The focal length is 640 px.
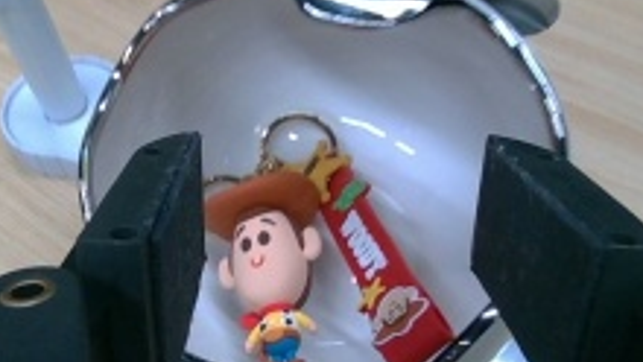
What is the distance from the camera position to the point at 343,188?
221 mm

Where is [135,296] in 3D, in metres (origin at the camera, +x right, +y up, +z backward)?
(-0.022, -0.013, -0.074)

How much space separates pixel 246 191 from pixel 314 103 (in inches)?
2.06

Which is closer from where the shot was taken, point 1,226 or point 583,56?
point 1,226

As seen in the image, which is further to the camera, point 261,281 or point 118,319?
point 261,281

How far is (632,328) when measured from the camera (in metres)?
0.077

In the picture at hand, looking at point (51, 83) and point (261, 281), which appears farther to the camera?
point (51, 83)

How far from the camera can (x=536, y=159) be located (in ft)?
0.315

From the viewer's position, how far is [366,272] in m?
0.188

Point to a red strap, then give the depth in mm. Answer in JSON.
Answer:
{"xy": [372, 264], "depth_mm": 189}

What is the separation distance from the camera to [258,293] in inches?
7.66

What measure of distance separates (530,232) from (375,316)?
86 mm

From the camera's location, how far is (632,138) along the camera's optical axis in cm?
28.5

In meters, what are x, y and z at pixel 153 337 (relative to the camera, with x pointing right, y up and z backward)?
(-0.020, -0.019, -0.076)

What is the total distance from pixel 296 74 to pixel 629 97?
161mm

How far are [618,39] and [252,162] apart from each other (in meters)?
0.198

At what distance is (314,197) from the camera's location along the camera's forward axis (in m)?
0.216

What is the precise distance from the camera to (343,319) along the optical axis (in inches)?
7.76
